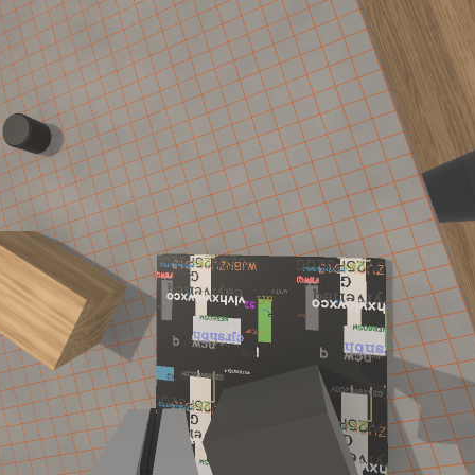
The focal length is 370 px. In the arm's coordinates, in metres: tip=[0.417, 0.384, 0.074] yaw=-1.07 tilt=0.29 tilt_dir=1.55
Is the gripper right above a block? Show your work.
Block: pixel (278, 428)
Spot straight below the gripper: (233, 309)
Offset right in the image ~ 0.028 m
Offset up in the image ~ -0.038 m
Image right, in the arm's axes = (cos(yaw), sin(yaw)) = (cos(-1.07), sin(-1.07)) = (0.480, -0.877)
Image up, in the arm's axes = (-sin(yaw), cos(yaw)) = (0.877, 0.480)
Move = offset right * image right + offset up * image up = 0.028 * (0.480, -0.877) + (-0.038) * (0.877, 0.480) = (-0.020, -0.043) m
Target = tip + move = (0.417, 0.384) + (-0.020, -0.043) = (0.397, 0.341) m
Distance to move = sqrt((-0.020)**2 + (-0.043)**2) = 0.047 m
Lined up (within 0.02 m)? 0.047 >= 0.02, so no
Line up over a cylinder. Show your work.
Cylinder: pixel (27, 134)
Spot straight below the gripper: (233, 309)
Offset right in the image ~ -0.143 m
Offset up in the image ~ 0.118 m
Image right, in the arm's axes = (cos(yaw), sin(yaw)) = (cos(-1.07), sin(-1.07)) = (0.480, -0.877)
Image up, in the arm's axes = (-sin(yaw), cos(yaw)) = (0.877, 0.480)
Move = offset right * image right + offset up * image up = -0.143 * (0.480, -0.877) + 0.118 * (0.877, 0.480) = (0.035, 0.182) m
Target = tip + move = (0.417, 0.384) + (0.035, 0.182) = (0.452, 0.566) m
Distance to move = sqrt(0.035**2 + 0.182**2) = 0.185 m
Lined up already (within 0.02 m)? 0.185 >= 0.02, so no
